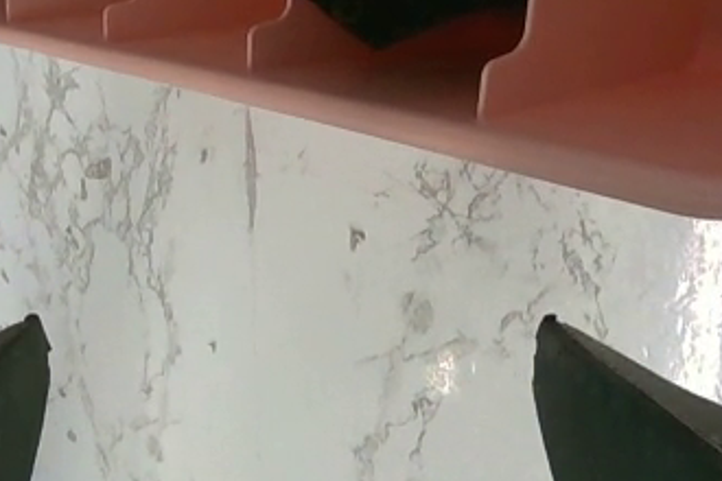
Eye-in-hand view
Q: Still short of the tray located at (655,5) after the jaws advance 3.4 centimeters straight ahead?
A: yes
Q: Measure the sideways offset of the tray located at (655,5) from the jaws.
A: The side-to-side move that centers the gripper on the tray located at (655,5) is 7.1 centimeters to the right.
